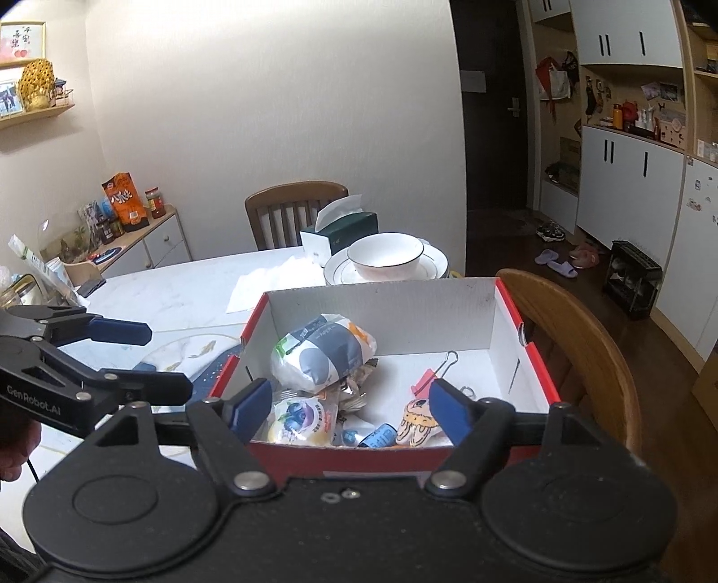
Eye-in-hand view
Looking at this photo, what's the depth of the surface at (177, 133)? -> 45.5 in.
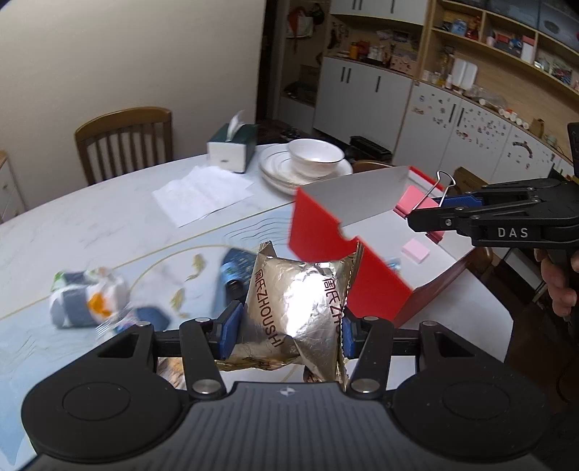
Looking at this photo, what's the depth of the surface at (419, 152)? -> 71.9 in.
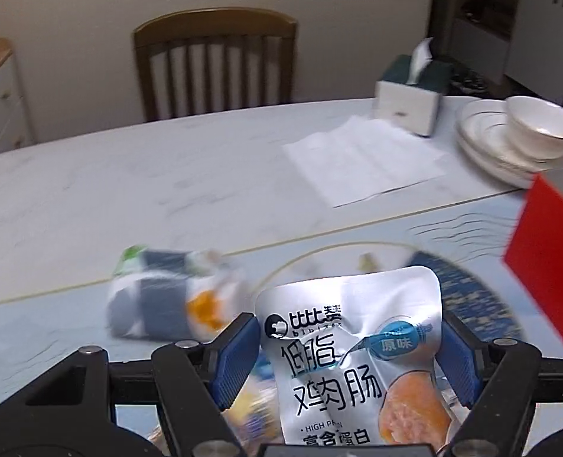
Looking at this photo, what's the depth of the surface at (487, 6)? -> 96.4 in.
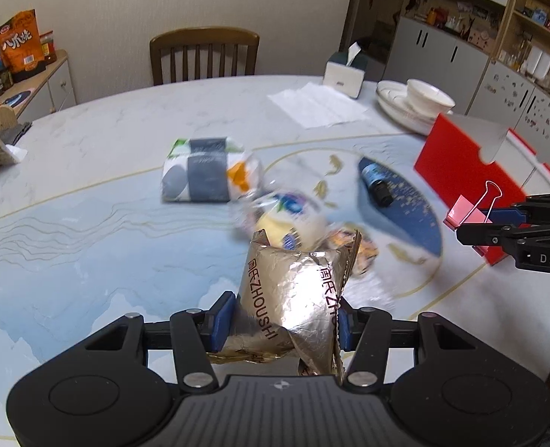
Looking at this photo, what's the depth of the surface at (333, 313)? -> 4.6 in.
